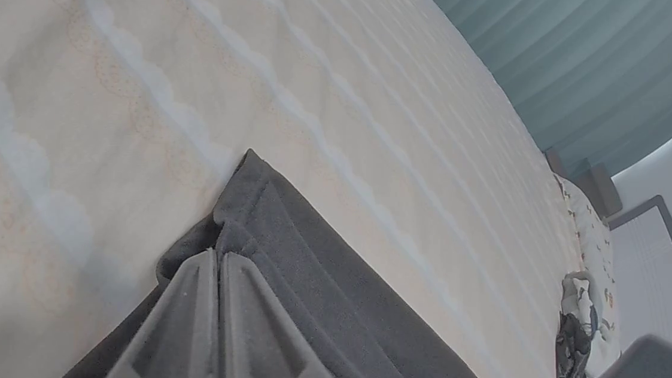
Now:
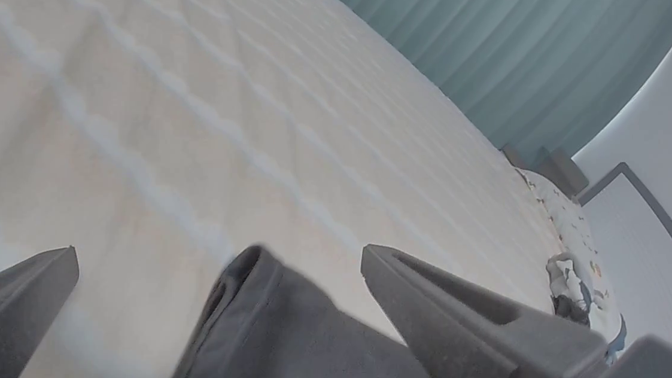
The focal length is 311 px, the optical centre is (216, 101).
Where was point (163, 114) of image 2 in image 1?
[191, 37]
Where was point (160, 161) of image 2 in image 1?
[180, 80]
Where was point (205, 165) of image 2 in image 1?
[227, 92]
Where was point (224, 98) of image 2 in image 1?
[258, 33]
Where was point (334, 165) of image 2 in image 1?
[364, 120]
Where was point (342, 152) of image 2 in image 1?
[375, 109]
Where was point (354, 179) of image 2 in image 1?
[383, 138]
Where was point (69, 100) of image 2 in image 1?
[99, 11]
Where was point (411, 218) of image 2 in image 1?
[436, 191]
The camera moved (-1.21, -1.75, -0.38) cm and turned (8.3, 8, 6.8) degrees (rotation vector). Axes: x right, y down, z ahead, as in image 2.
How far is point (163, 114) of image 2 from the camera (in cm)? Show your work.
Match in image 1: (191, 37)
Lens distortion: small
With the camera's turn undone = (191, 37) rotated by (-8.3, -8, -6.8) degrees = (143, 88)
Disparity in y = 88 - 114 = -26 px
Pixels from centre = 88 - 101 = -13 px
Depth = (focal length × move down - pixels from centre × move ahead) / disparity = (311 × (-1.75) - (-13) × (-0.38)) / (-26) = (-544.25 - 4.94) / (-26) = -549.19 / (-26) = 21.1 cm
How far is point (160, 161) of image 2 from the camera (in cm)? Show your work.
Match in image 1: (180, 80)
Lens distortion: small
With the camera's turn undone = (180, 80) rotated by (-8.3, -8, -6.8) degrees = (135, 132)
Disparity in y = 132 - 161 = -29 px
Pixels from centre = 132 - 101 = 31 px
Depth = (focal length × move down - pixels from centre × move ahead) / disparity = (311 × (-1.75) - 31 × (-0.38)) / (-29) = (-544.25 - (-11.78)) / (-29) = -532.47 / (-29) = 18.4 cm
